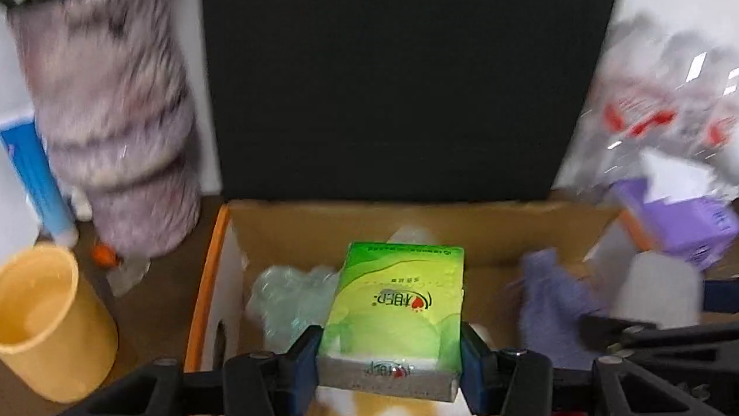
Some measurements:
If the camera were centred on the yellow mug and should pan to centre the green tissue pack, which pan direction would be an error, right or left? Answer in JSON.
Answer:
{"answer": "left"}
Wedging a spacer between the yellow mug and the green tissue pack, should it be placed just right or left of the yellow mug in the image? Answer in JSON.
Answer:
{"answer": "right"}
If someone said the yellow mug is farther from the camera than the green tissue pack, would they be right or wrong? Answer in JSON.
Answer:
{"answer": "right"}
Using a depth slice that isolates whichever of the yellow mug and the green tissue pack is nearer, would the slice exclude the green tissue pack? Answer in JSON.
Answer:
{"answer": "no"}
